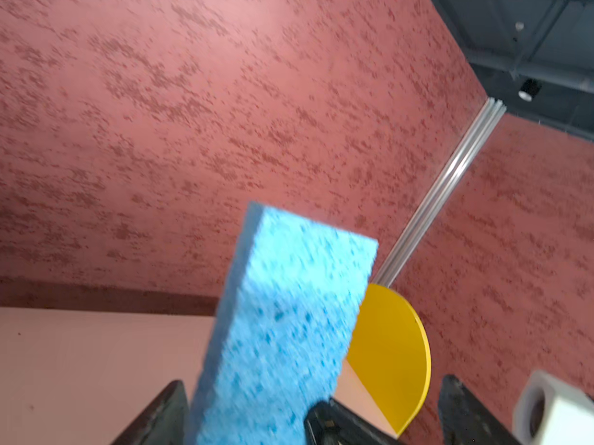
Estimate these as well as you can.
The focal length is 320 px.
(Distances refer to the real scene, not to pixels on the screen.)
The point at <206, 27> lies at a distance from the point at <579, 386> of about 79cm.
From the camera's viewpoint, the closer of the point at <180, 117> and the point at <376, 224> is the point at <180, 117>.
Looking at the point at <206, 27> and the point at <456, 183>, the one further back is the point at <456, 183>.
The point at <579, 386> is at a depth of 55cm.
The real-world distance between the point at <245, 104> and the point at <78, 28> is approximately 19cm.
